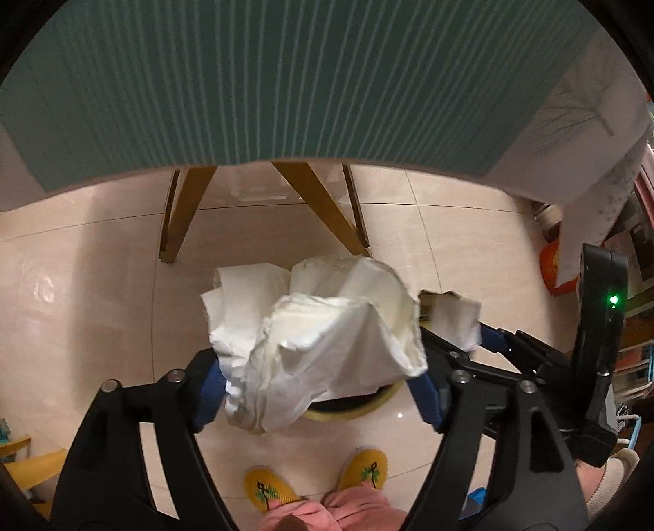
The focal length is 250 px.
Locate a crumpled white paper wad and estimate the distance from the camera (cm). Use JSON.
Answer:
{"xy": [319, 331], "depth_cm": 8.3}

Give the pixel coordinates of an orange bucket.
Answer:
(552, 270)

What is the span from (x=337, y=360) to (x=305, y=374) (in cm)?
1.3

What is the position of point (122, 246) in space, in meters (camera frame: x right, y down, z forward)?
(-0.594, -0.031, 0.585)

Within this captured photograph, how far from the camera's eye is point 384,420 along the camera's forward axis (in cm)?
53.9

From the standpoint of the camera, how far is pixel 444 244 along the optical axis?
30.04 inches

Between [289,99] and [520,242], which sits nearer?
[289,99]

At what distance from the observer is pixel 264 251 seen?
2.156 feet

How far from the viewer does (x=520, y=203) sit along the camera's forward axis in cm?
97.0

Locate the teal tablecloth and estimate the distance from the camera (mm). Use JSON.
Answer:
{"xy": [286, 82], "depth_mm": 63}

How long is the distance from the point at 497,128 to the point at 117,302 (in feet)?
2.667

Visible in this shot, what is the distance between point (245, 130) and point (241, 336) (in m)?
0.077

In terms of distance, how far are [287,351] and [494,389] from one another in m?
0.078

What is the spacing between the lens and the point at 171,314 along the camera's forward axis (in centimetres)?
55.7

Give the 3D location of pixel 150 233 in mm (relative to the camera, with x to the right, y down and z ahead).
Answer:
(-498, -69, 617)

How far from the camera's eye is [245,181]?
72.3 centimetres

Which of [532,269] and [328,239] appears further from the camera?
[532,269]

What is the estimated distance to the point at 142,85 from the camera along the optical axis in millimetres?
49

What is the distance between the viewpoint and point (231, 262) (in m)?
0.631
